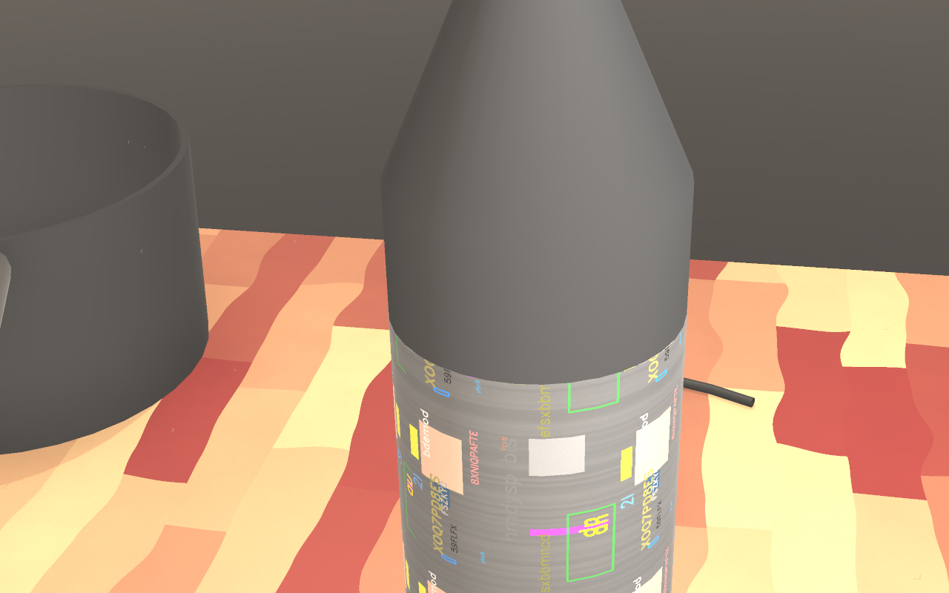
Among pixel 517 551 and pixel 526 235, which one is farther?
pixel 517 551

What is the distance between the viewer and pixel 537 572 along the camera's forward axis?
1.169 feet

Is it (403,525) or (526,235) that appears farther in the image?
(403,525)

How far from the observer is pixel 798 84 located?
2.788m

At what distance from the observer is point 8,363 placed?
549mm

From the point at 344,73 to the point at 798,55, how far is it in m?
0.940

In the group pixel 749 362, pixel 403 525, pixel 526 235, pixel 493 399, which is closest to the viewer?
pixel 526 235

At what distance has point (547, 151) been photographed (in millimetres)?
309

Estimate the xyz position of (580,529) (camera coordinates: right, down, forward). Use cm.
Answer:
(2.6, 5.8, 35.1)

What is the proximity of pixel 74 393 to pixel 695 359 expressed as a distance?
0.262 metres

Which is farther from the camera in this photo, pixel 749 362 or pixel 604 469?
pixel 749 362

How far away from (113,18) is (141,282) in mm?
2846

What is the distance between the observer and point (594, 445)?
1.114ft

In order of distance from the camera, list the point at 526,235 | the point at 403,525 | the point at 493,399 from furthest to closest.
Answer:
1. the point at 403,525
2. the point at 493,399
3. the point at 526,235

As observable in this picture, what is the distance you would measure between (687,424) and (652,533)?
21.3cm

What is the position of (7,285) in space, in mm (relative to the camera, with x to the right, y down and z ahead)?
(-169, -4, 512)

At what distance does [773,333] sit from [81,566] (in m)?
0.314

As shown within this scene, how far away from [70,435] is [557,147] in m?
0.334

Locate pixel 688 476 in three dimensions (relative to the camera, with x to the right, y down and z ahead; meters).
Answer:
(0.082, 0.069, 0.545)

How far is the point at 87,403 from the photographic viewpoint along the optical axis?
57.3 cm

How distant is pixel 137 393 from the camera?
0.589 metres

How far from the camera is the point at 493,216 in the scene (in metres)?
0.312

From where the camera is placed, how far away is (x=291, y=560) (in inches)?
19.99
